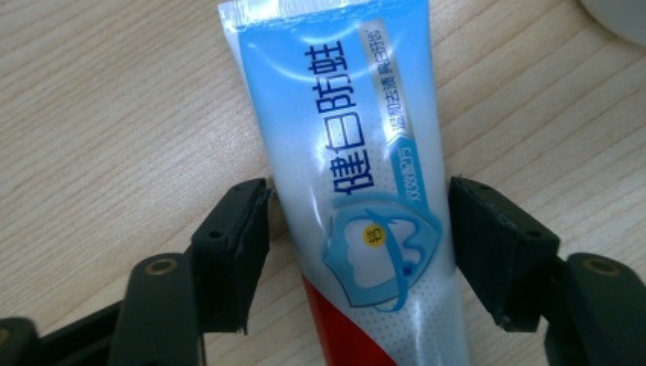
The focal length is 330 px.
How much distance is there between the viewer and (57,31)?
104mm

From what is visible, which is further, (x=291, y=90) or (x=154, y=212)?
(x=154, y=212)

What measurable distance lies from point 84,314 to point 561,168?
168mm

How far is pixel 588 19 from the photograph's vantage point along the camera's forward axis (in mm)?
97

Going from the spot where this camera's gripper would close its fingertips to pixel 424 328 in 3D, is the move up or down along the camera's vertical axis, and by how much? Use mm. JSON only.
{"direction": "down", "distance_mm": 30}

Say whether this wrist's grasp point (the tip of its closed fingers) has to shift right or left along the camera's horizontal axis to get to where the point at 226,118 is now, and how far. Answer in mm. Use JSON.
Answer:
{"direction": "left", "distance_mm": 41}

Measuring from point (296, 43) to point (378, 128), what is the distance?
1.25 inches

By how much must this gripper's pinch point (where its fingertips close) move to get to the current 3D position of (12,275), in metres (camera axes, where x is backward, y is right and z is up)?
(-0.002, -0.119, -0.025)

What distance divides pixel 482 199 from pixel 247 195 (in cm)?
5.6

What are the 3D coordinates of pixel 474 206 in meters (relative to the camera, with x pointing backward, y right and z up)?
(-0.077, 0.036, -0.006)

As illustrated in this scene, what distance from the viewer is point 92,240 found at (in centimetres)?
11.3

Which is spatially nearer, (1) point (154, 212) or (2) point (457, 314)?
(2) point (457, 314)

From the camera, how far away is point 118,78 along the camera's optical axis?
0.10 meters

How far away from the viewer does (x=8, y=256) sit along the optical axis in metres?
0.12

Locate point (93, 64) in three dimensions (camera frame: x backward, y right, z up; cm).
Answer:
(-10.5, -7.3, 3.8)

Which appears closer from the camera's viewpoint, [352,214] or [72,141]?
[352,214]

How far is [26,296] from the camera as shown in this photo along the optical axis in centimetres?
11.7

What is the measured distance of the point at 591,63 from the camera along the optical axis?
99 millimetres

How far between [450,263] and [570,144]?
6.1cm

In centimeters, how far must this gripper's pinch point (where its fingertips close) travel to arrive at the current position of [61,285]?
10.6

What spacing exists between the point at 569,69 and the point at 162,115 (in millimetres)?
127

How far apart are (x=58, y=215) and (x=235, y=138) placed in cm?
6.8

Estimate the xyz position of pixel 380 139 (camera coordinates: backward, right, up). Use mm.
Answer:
(-86, 15, 11)

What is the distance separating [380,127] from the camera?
0.282 feet

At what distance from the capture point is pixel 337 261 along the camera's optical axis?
0.09 m
